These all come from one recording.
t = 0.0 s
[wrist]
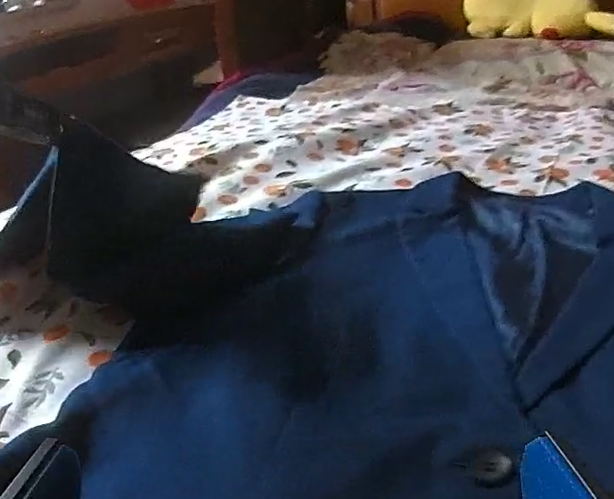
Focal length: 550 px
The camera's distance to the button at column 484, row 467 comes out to 9 inches.
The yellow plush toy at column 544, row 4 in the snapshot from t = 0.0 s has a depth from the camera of 53 inches.
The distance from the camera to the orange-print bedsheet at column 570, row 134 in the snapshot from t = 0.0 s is 29 inches.
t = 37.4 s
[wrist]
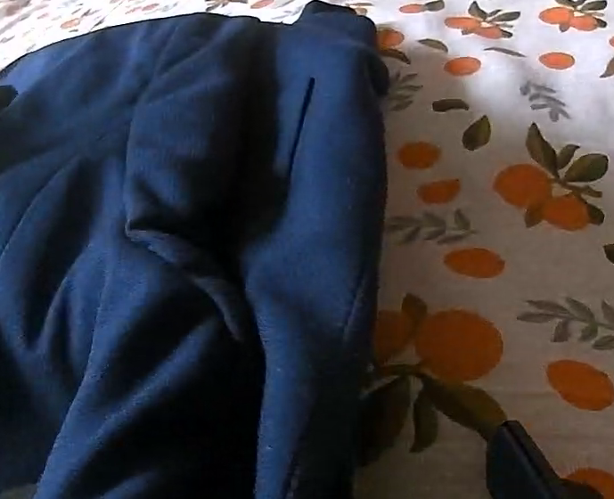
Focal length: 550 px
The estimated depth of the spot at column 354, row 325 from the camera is 4 inches.
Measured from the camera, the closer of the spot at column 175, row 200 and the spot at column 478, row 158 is the spot at column 175, row 200.
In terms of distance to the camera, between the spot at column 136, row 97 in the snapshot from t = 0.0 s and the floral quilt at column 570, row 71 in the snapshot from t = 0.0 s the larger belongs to the spot at column 136, row 97 in the snapshot from t = 0.0 s.
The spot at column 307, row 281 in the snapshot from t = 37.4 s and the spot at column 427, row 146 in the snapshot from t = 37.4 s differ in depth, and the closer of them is the spot at column 307, row 281 in the snapshot from t = 37.4 s.
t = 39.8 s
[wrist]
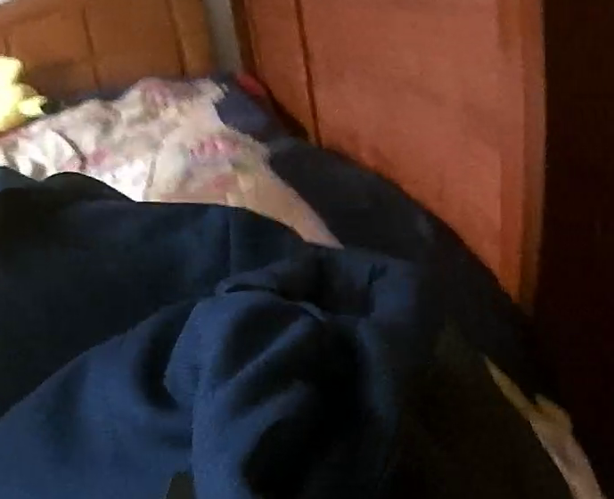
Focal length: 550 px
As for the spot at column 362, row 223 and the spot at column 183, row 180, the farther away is the spot at column 183, row 180.
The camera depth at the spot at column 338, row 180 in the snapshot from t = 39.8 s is 30 inches.
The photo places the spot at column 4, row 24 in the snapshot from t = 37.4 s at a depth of 26 inches.
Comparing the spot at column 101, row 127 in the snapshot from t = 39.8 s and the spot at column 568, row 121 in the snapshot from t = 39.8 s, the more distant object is the spot at column 101, row 127 in the snapshot from t = 39.8 s.
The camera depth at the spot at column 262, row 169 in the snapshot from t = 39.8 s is 32 inches.
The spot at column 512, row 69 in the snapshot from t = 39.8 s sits 16 inches from the camera.
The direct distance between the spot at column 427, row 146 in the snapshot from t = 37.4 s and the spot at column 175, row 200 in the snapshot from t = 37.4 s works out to 6 inches.
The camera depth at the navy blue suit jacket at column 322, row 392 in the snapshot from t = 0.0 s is 11 inches.
